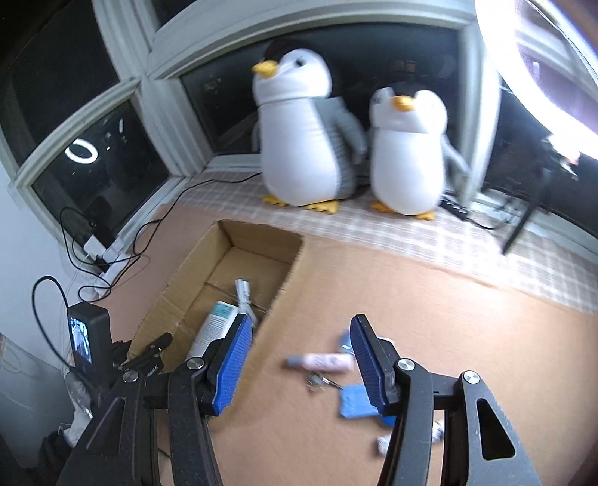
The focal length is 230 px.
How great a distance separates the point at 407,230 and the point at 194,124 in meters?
0.614

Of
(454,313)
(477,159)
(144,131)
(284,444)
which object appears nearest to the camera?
(284,444)

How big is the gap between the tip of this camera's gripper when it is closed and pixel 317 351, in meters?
0.153

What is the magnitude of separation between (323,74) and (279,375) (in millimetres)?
411

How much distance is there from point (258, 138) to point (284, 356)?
38.1 cm

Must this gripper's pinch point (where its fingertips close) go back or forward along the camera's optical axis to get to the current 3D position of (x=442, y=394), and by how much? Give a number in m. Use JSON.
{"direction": "back", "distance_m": 0.068}

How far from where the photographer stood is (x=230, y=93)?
0.427 meters

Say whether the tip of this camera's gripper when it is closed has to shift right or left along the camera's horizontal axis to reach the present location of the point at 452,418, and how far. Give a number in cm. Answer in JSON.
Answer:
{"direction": "right", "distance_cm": 5.5}

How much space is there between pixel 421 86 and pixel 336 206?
0.254 m

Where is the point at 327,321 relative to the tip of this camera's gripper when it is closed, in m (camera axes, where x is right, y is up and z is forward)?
(0.033, -0.041, 0.154)

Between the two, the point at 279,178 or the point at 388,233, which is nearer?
the point at 388,233

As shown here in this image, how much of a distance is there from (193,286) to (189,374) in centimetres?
29.8

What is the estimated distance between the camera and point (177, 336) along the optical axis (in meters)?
0.307

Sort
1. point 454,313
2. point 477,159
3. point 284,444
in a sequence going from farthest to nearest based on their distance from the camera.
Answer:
point 477,159 → point 454,313 → point 284,444

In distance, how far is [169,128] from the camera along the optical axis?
0.501 meters

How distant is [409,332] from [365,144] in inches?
10.80

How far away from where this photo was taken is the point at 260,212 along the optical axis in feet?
1.456

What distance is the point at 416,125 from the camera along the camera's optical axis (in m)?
0.235

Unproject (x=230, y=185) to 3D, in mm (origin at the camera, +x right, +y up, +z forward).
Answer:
(-173, 187, 539)

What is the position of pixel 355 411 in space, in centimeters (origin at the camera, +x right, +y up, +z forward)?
(5.8, -16.0, 20.2)

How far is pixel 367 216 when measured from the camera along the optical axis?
1.235ft

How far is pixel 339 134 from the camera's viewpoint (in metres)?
0.319

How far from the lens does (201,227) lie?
0.458 metres

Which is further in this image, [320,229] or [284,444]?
[320,229]

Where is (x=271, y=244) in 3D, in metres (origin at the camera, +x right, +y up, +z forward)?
(-0.042, 0.023, 0.338)

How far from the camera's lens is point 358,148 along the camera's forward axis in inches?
12.37
